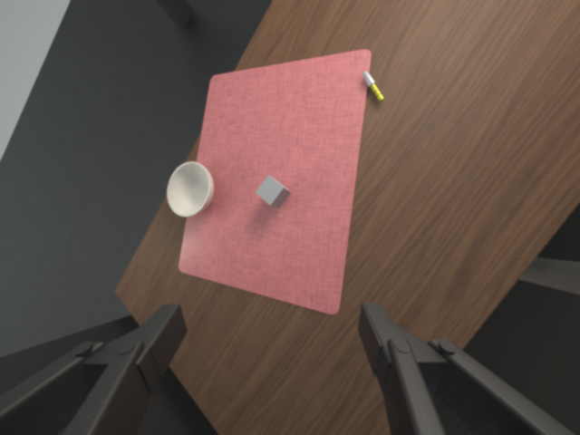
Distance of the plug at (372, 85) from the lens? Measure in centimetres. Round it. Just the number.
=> 30
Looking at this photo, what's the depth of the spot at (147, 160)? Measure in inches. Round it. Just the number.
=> 70
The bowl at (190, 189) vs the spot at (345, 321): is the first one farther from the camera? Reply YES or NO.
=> YES
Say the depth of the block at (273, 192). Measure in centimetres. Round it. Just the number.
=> 31
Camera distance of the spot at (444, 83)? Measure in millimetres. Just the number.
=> 273
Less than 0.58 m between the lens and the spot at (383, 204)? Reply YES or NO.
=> YES
